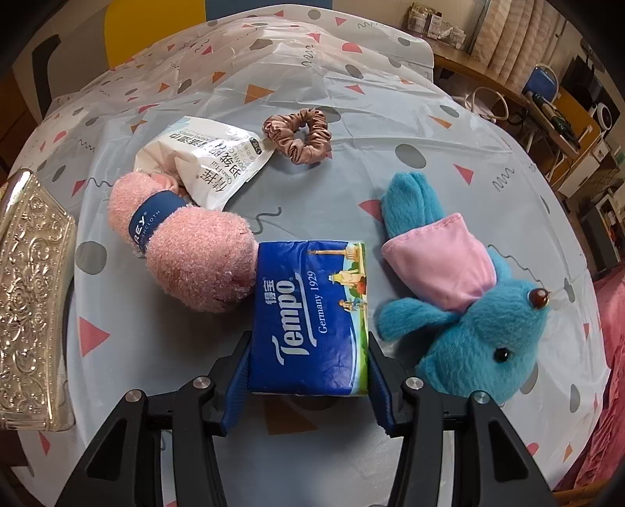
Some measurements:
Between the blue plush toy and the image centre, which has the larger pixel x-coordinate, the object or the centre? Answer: The object
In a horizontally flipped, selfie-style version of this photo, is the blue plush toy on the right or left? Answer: Left
